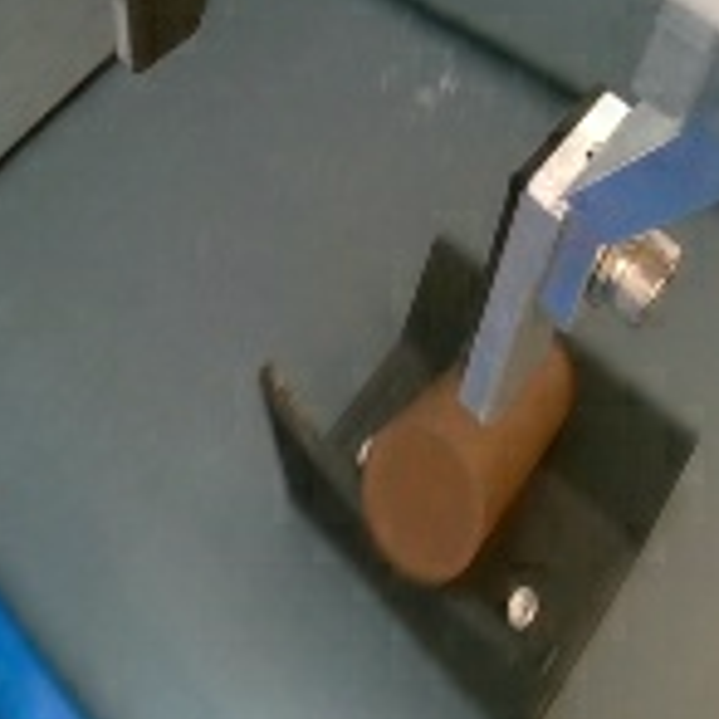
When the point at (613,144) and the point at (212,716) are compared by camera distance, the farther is the point at (212,716).
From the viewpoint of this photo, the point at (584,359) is 12.4 inches away.
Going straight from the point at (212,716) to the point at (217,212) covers 7.9 inches.
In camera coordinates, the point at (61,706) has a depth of 10.0 inches.
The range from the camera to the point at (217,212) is 16.2 inches.
